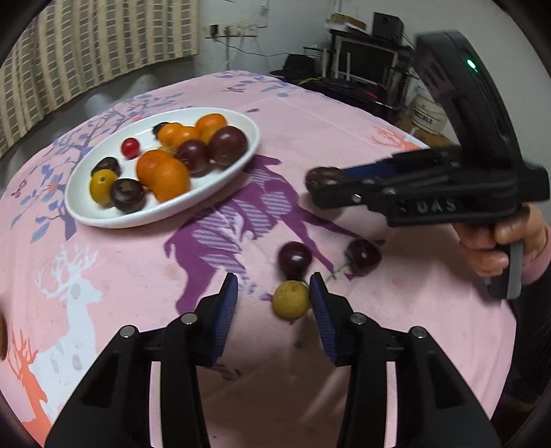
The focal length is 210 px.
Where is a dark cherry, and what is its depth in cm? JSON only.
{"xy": [293, 257], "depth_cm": 13.7}
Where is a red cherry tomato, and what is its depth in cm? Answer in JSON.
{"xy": [131, 145], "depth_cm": 22.5}
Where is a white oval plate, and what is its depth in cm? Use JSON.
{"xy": [155, 213], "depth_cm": 14.1}
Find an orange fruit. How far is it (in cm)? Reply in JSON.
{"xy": [171, 181], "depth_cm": 15.1}
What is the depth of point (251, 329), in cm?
12.5
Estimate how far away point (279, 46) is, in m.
1.004
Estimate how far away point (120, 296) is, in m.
0.127
